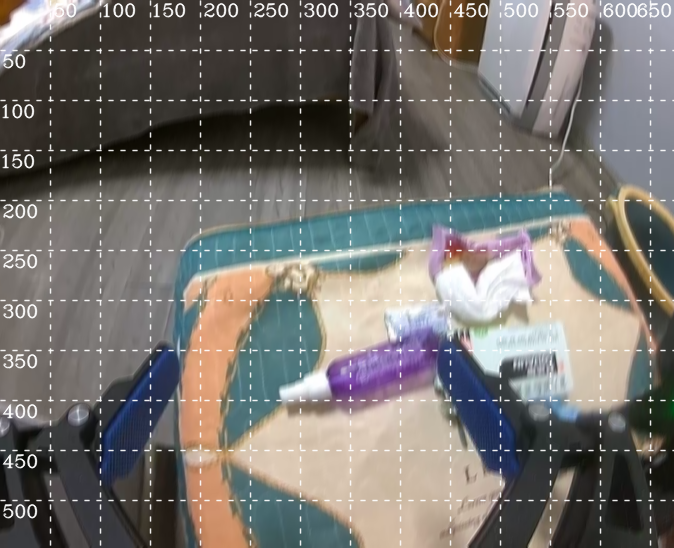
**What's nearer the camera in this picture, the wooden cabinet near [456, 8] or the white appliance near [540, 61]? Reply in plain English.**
The wooden cabinet near [456, 8] and the white appliance near [540, 61] differ in depth, and the closer of them is the white appliance.

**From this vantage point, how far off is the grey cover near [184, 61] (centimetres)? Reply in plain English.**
The camera sees the grey cover near [184, 61] at a depth of 54.2 centimetres.

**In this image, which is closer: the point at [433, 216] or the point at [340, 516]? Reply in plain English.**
Of the two, the point at [433, 216] and the point at [340, 516], the one nearest the camera is the point at [340, 516].

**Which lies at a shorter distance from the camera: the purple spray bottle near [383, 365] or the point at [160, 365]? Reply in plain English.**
Of the purple spray bottle near [383, 365] and the point at [160, 365], nearest the camera position is the point at [160, 365].

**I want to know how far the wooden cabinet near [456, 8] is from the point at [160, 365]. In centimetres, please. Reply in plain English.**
A string stretched from the wooden cabinet near [456, 8] to the point at [160, 365] would measure 168.1 centimetres.

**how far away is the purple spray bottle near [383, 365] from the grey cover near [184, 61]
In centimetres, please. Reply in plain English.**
distance from the grey cover near [184, 61] to the purple spray bottle near [383, 365] is roughly 72.2 centimetres

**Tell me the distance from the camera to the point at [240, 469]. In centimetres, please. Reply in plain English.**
Along the camera's viewing axis, the point at [240, 469] is 20.4 centimetres out.

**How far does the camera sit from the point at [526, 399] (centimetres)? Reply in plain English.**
The camera sees the point at [526, 399] at a depth of 22.2 centimetres.

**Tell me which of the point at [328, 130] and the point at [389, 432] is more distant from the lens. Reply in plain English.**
Between the point at [328, 130] and the point at [389, 432], the more distant from the lens is the point at [328, 130].

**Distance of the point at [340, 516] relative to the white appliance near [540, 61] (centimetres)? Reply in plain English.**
The estimated distance from the point at [340, 516] to the white appliance near [540, 61] is 117.5 centimetres.

